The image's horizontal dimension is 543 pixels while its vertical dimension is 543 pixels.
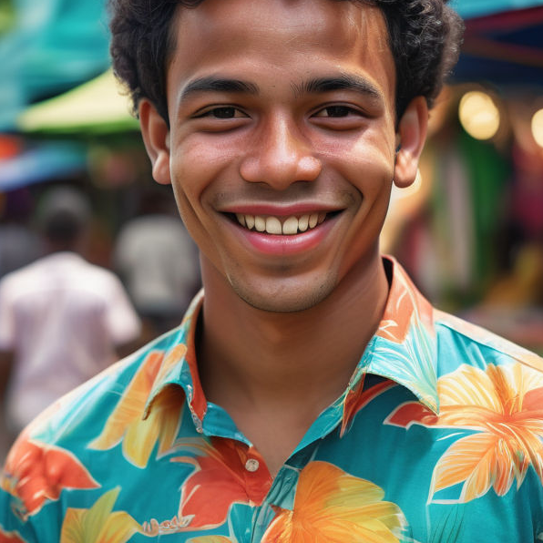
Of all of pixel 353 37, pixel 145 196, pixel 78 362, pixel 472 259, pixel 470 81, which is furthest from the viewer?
pixel 145 196

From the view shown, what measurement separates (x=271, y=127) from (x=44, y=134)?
6.85 m

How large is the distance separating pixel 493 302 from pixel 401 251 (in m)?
0.82

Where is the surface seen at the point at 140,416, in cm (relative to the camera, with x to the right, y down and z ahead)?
(-23, 26, 165)

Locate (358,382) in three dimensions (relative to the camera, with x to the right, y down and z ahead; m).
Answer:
(0.14, 0.18, 1.50)

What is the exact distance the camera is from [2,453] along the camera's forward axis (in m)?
8.18

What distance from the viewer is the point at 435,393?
1.50m

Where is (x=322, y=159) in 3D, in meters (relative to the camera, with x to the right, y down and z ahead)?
(0.08, -0.18, 1.48)

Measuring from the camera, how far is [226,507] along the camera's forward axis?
1.49 m

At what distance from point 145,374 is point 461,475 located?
0.63m

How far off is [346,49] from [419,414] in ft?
1.98

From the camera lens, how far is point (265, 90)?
4.76 feet

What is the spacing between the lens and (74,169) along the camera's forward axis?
12750 mm

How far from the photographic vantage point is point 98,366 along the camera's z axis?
509 centimetres

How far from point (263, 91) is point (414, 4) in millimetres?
360

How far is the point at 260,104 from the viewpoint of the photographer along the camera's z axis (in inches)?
57.7

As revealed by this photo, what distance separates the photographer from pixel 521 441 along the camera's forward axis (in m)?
1.44

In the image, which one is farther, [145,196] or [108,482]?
[145,196]

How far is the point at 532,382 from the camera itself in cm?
152

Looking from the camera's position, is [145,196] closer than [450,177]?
No

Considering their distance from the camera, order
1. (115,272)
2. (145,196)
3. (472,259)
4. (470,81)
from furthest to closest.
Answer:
(115,272)
(145,196)
(472,259)
(470,81)

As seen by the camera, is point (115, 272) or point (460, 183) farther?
point (115, 272)

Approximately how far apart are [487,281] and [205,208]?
605 cm
